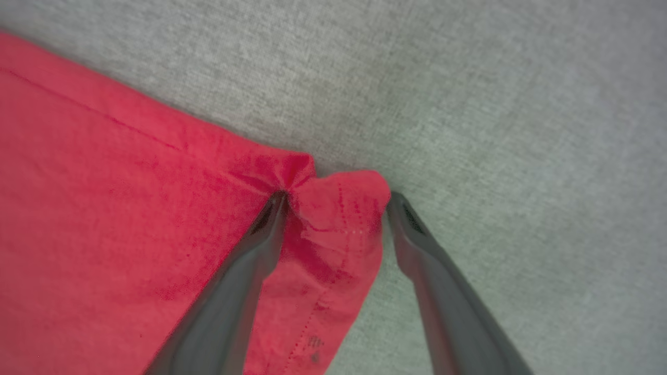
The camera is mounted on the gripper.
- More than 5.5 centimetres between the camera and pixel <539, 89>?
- Yes.
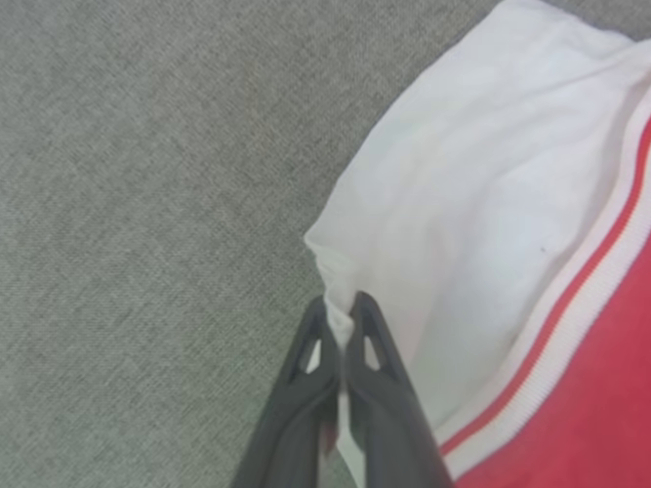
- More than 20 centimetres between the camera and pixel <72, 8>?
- No.
